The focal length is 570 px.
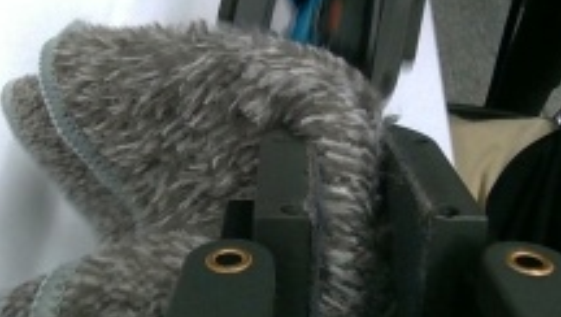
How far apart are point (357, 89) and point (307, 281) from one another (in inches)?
1.90

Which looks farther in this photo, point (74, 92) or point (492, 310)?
point (74, 92)

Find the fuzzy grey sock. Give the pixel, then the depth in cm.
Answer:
(185, 120), 12.7 cm

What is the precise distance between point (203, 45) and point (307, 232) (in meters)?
0.072

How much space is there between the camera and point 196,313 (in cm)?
6.2

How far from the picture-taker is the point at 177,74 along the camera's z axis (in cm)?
13.2

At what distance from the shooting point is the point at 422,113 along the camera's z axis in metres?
0.289

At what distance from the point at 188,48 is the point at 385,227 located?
6.9 centimetres

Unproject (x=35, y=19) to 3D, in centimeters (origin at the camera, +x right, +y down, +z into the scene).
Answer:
(-12.5, -7.1, 28.6)

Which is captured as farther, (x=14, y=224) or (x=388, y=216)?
(x=14, y=224)

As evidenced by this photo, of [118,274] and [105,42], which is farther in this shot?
[105,42]

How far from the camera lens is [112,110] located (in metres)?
0.137

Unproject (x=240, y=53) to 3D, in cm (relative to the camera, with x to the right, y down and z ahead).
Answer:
(-0.9, -2.4, 12.7)

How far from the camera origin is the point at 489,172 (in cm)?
40.0

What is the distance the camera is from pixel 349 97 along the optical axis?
110 mm

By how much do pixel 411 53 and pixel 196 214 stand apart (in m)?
0.074

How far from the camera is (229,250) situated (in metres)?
0.073

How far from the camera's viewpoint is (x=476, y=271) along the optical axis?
0.074 m
